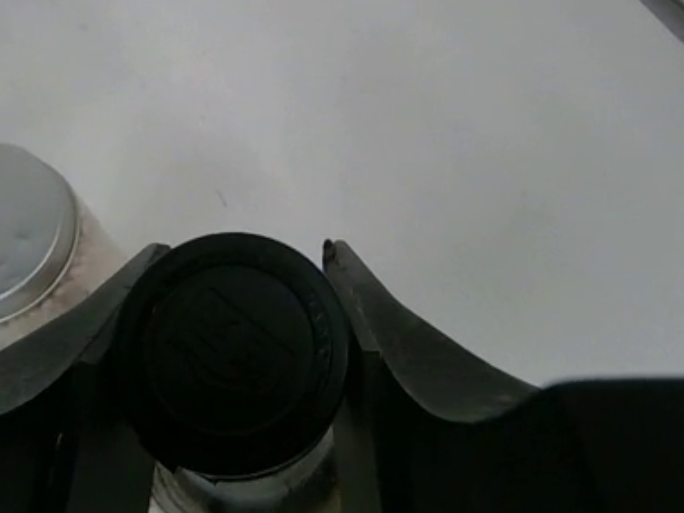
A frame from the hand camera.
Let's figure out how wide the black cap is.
1.2 in.
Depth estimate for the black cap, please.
3.7 in.
